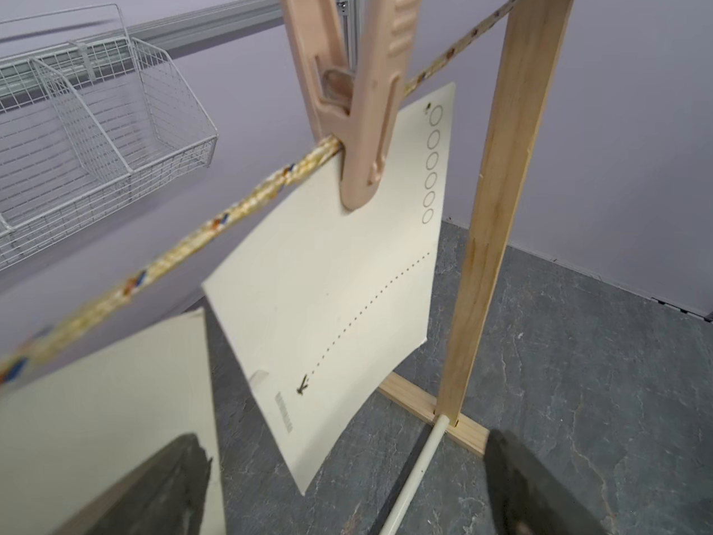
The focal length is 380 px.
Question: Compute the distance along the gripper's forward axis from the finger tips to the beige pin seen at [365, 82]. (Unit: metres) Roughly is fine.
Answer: About 0.03 m along the axis.

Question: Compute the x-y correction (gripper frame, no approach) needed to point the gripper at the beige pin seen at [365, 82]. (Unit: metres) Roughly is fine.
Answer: The gripper should go 0.01 m to the right and 0.08 m up.

